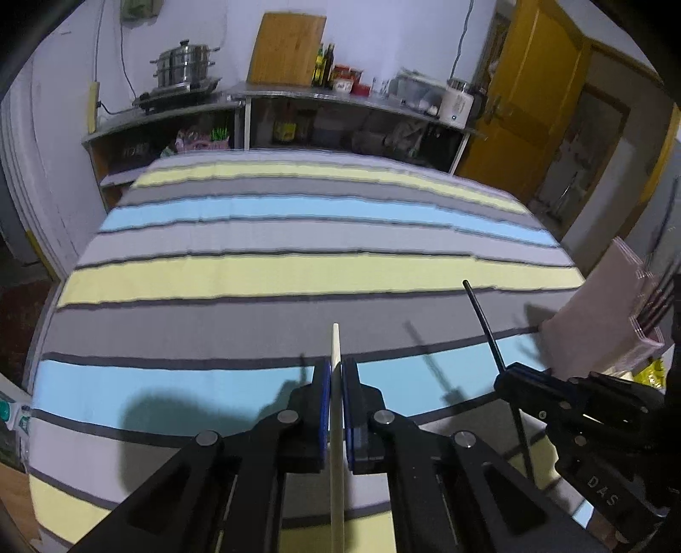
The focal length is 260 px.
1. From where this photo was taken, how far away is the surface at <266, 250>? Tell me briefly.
Close to 22.3 cm.
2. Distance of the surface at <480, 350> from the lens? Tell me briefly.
Roughly 19.5 cm.
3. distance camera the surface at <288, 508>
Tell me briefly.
Maybe 10.8 cm.
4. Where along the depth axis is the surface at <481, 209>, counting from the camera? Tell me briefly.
Maybe 37.9 cm.
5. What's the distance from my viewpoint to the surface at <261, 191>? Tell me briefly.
Maybe 28.4 cm.
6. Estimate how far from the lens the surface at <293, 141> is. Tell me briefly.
117.6 cm, roughly.
